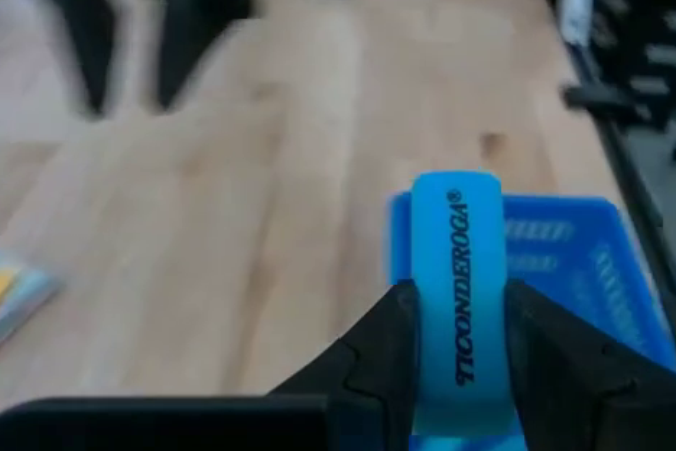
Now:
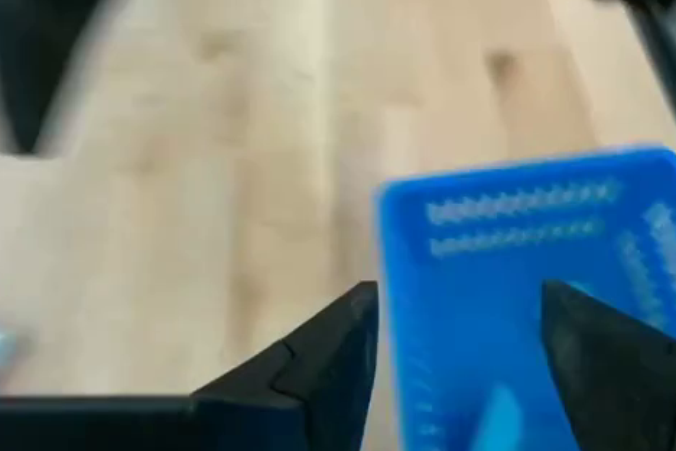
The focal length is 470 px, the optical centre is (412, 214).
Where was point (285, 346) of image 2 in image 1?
on the gripper
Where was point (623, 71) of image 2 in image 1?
[584, 161]
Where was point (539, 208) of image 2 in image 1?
[511, 238]
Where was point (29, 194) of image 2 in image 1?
[86, 174]
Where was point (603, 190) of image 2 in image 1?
[559, 229]
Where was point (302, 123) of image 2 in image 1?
[326, 158]
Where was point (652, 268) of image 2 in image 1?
[593, 296]
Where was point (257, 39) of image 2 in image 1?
[300, 92]
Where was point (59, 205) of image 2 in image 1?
[111, 186]
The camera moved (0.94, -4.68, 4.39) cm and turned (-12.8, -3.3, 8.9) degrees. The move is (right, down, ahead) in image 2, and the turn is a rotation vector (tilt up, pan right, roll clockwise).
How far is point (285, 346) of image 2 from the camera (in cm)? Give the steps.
In image 1: it moves with the camera, so can't triangulate
Depth ≈ 7.2 cm
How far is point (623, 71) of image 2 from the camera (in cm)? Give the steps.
In image 1: (584, 161)
Lens distortion: small
With the camera's turn undone = (584, 161) rotated by (12.8, 3.3, -8.9) degrees = (607, 17)
Disparity in y = 17 - 71 = -54 px
Pixels from centre = 17 - 214 = -197 px
Depth = (focal length · move down - pixels from centre · move ahead) / disparity = (470 · (-4.68) - (-197) · 4.39) / (-54) = (-2199.6 - (-864.83)) / (-54) = -1334.77 / (-54) = 24.7 cm
